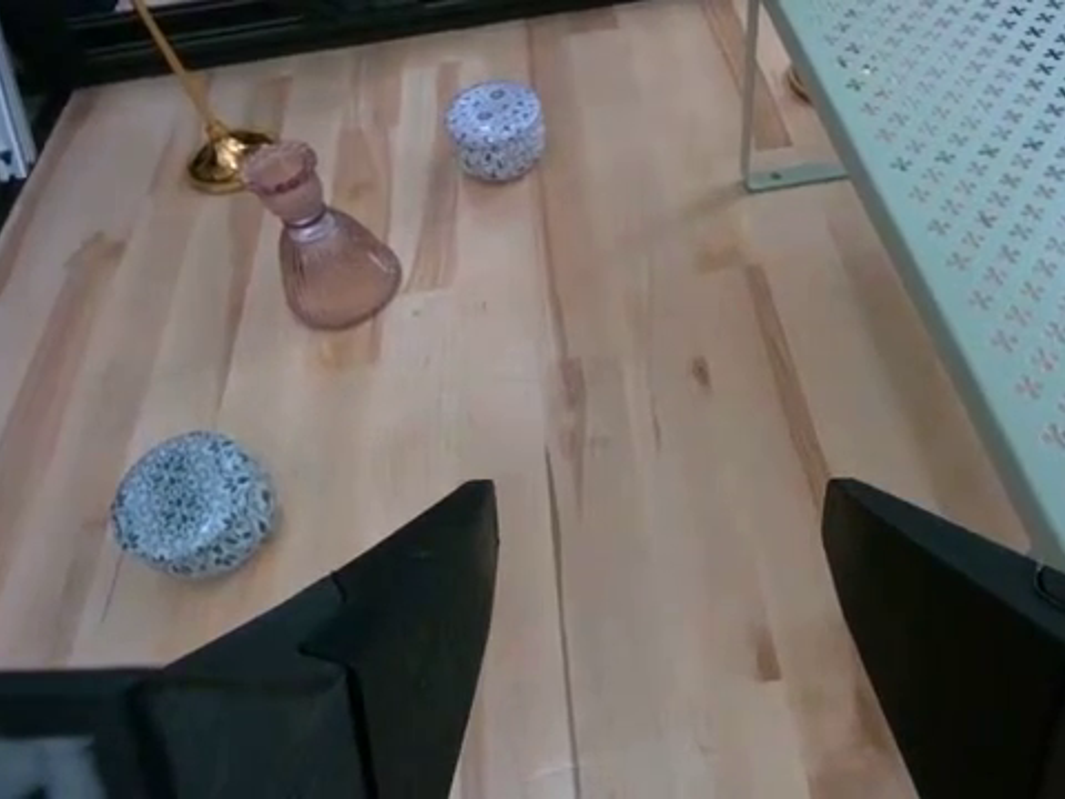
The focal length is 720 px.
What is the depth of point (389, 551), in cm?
8.0
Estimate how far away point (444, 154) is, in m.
0.494
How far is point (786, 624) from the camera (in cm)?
30.1
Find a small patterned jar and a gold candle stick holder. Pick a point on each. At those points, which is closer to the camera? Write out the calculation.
Small patterned jar: pixel (495, 112), depth: about 44.8 cm
Gold candle stick holder: pixel (216, 163), depth: about 50.2 cm
Depths: 44.8 < 50.2
Answer: small patterned jar
